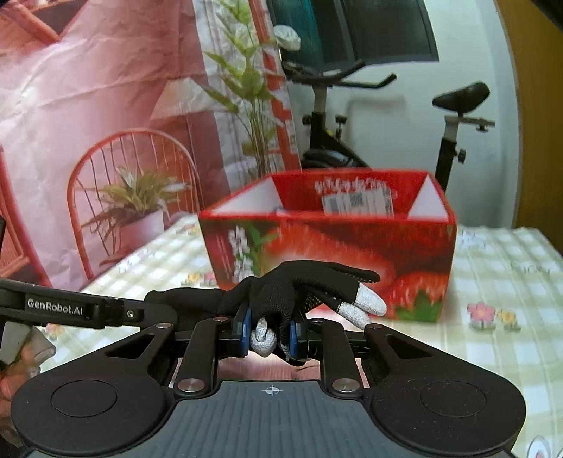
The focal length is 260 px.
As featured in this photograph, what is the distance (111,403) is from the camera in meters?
0.043

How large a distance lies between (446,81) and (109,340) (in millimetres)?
1464

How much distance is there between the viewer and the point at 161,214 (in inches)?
28.75

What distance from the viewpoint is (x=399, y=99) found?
102.0cm

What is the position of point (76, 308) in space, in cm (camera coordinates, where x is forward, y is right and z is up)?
(11.0, -10.3, -3.3)

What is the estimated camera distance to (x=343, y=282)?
13.5 centimetres

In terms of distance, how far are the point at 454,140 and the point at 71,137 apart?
120.4 centimetres

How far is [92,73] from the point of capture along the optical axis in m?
0.464

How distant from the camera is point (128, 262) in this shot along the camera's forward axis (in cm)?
55.4

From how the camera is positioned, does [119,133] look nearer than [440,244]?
No

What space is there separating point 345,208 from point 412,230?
0.255 metres

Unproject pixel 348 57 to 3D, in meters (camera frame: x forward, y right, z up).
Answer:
(1.164, 0.452, 1.071)

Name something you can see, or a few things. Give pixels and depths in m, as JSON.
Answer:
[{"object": "red cardboard box", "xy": [327, 254], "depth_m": 0.275}, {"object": "exercise bike", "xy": [453, 119], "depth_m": 0.692}]

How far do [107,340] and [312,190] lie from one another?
43.9cm

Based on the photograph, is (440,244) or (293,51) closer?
(440,244)

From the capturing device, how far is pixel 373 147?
1.223 m

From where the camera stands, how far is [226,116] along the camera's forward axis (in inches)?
32.25

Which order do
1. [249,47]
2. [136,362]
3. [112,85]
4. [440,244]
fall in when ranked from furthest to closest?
[249,47], [112,85], [440,244], [136,362]
